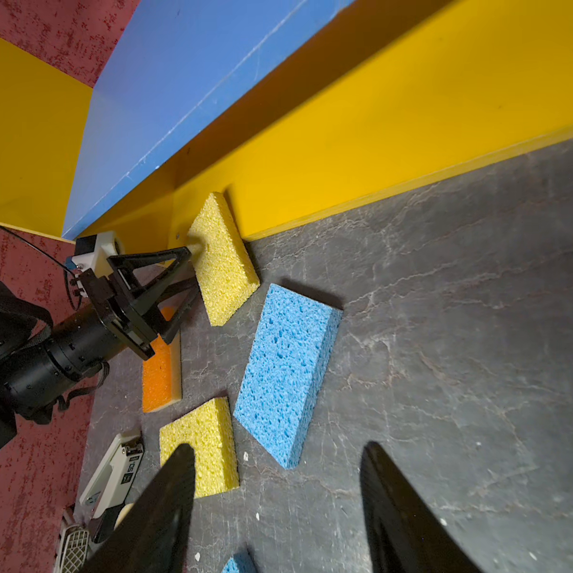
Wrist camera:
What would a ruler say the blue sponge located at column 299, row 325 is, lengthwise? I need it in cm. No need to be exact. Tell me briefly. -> Estimated 12 centimeters.
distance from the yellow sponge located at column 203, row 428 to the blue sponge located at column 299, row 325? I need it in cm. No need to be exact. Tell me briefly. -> About 15 centimeters apart.
